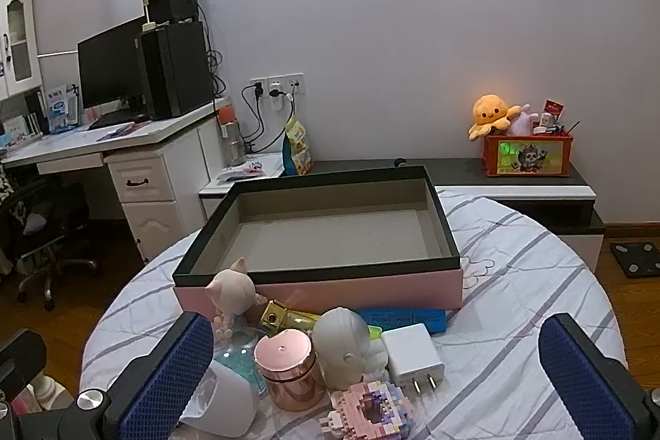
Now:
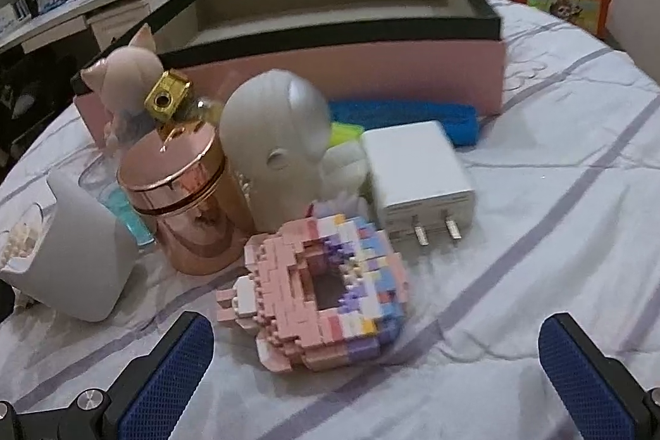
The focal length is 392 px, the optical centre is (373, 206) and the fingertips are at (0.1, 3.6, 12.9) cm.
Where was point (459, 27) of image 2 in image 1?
[434, 265]
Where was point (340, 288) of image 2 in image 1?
[381, 414]
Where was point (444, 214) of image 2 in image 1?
[428, 376]
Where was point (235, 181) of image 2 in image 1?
[319, 364]
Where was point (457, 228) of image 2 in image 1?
[434, 382]
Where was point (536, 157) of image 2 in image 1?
[480, 336]
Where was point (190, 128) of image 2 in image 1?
[292, 335]
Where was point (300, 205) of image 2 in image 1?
[355, 376]
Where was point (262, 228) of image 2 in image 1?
[331, 386]
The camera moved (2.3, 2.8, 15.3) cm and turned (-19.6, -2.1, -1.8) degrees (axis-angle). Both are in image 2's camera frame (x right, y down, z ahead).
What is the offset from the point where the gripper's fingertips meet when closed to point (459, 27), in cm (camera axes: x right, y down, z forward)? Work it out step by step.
Match in image 1: (434, 265)
Lens distortion: too large to triangulate
Depth ≈ 18.0 cm
Right of the camera ≈ 4.3 cm
Down from the camera ≈ -9.0 cm
Offset = (right, down, depth) - fingertips = (4.3, -9.0, 18.0) - (0.1, 3.6, 12.9) = (4.2, -12.6, 5.1) cm
Between the fingers? no
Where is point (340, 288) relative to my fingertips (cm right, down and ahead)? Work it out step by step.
Match in image 1: (381, 414)
Lens distortion: noticeable, but triangulation still works here
With the camera's turn undone = (381, 414) rotated by (19.6, 2.1, 1.8) degrees = (390, 264)
Disparity in x = 390 - 340 = 50 px
Pixels from centre = 390 - 373 = 17 px
Depth = (focal length * move right - pixels from centre * move ahead) / disparity = (392 * 2.3 - 17 * 15.3) / 50 = (901.6 - 260.1) / 50 = 641.5 / 50 = 12.8 cm
Right of the camera = (x - centre x) * depth / focal length = (340 - 373) * 12.8 / 392 = -1.1 cm
Down from the camera = (y - centre y) * depth / focal length = (288 - 206) * 12.8 / 392 = 2.7 cm
Offset = (right, down, depth) - fingertips = (-1.1, 2.7, 12.8) - (0.1, 3.6, 12.9) = (-1.2, -0.9, -0.1) cm
Between the fingers? yes
